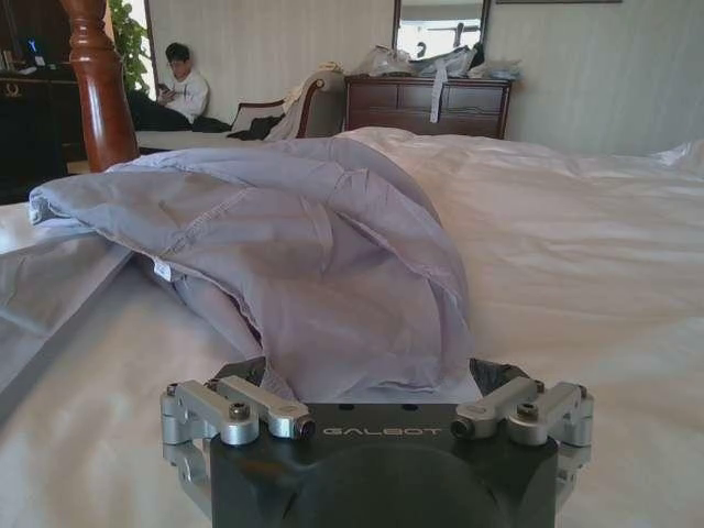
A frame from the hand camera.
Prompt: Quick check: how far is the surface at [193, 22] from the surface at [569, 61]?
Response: 3.26m.

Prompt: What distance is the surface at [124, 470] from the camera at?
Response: 0.21m.

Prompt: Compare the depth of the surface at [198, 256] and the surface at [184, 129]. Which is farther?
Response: The surface at [184, 129].

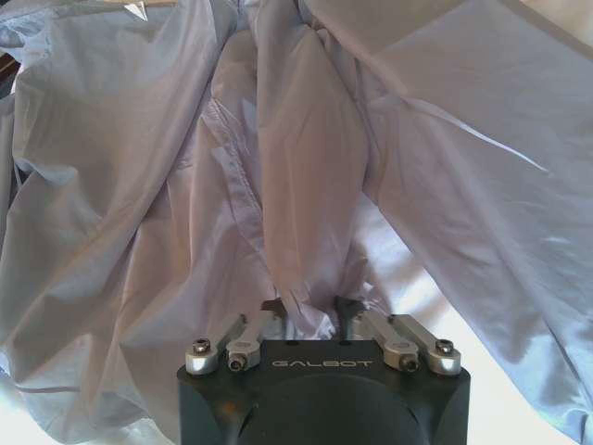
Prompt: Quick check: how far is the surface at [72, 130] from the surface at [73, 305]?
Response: 0.22m.

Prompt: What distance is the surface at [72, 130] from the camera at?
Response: 0.43m.

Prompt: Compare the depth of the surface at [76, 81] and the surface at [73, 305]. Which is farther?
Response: The surface at [76, 81].

